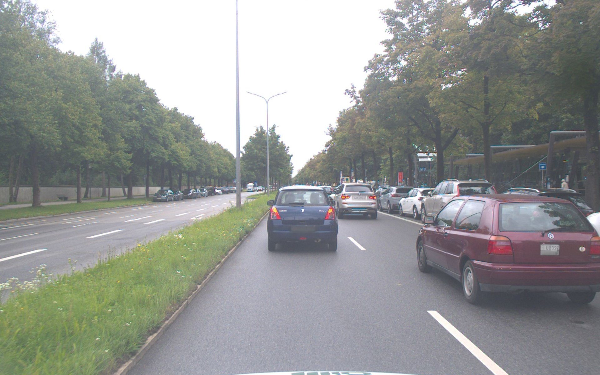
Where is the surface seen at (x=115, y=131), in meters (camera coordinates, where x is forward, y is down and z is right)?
(44.82, -4.53, -16.79)

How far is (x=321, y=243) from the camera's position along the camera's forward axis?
36.8 feet

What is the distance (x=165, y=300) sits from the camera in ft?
18.7

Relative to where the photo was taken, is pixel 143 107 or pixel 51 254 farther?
pixel 143 107

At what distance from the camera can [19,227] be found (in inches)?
919

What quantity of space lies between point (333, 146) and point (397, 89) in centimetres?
3998

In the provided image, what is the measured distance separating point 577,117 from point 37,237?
40.7 metres

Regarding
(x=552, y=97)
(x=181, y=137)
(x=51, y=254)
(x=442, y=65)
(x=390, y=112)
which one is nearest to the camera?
(x=51, y=254)

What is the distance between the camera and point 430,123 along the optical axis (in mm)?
28483

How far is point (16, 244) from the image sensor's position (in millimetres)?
15104

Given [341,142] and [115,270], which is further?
[341,142]

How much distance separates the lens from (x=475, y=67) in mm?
16578

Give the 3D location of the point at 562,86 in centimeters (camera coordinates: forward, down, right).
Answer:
(1364, -253, 696)

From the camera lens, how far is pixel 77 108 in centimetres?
3627

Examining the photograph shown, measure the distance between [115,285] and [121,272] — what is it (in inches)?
36.7

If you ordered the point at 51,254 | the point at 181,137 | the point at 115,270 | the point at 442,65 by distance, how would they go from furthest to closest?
the point at 181,137 → the point at 442,65 → the point at 51,254 → the point at 115,270

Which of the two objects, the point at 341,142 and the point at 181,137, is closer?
the point at 341,142

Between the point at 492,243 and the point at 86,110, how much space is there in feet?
124

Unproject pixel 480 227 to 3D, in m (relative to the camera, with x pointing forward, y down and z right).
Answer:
(7.26, 0.60, 2.53)

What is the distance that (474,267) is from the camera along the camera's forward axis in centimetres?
663

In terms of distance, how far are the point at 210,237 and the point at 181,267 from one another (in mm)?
3719

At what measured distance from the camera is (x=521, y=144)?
130ft

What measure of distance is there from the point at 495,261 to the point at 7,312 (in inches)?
207
